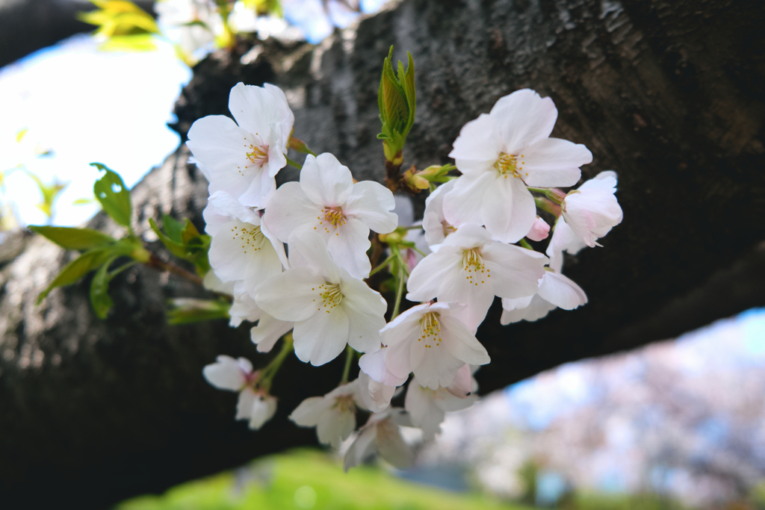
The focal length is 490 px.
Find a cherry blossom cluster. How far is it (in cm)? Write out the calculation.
Location: (341, 260)
Opposite edges: (212, 288), (618, 212)
Span in the image = sqrt((618 - 212)^2 + (288 - 212)^2) = 413 px
Physical span ≈ 9.8 cm
Depth = focal length * physical span / span in the image = 490 * 9.8 / 413 = 11.6 cm
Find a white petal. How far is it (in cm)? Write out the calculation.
Location: (553, 163)
Opposite edges: (517, 168), (592, 157)
Span in the image = sqrt((592 - 517)^2 + (168 - 157)^2) = 76 px
Physical span ≈ 1.8 cm
Depth = focal length * physical span / span in the image = 490 * 1.8 / 76 = 11.6 cm
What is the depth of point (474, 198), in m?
0.109
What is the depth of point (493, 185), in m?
0.108
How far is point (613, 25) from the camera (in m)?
0.150
